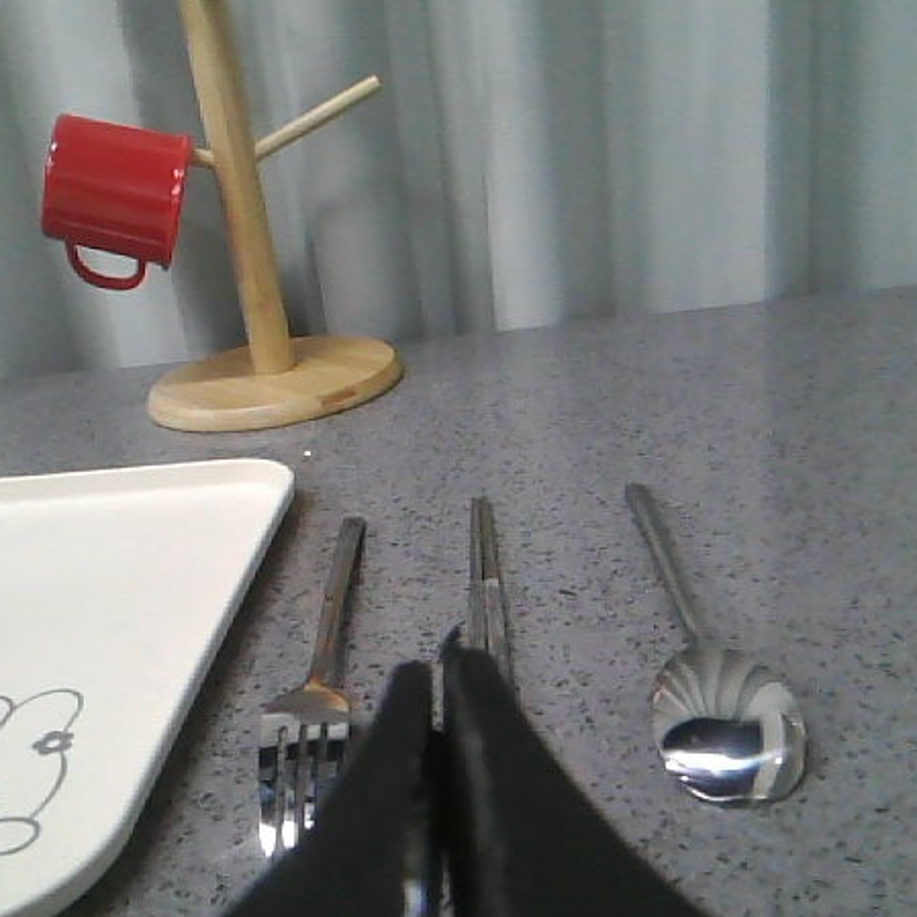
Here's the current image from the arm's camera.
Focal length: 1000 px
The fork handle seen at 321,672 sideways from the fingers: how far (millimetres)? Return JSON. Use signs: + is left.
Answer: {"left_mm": 36}
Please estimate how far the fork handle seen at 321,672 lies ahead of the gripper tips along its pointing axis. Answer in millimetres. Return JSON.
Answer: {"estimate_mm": 161}
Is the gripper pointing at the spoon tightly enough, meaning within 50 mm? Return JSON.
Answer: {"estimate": false}
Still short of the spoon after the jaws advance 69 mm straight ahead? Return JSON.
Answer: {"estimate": true}
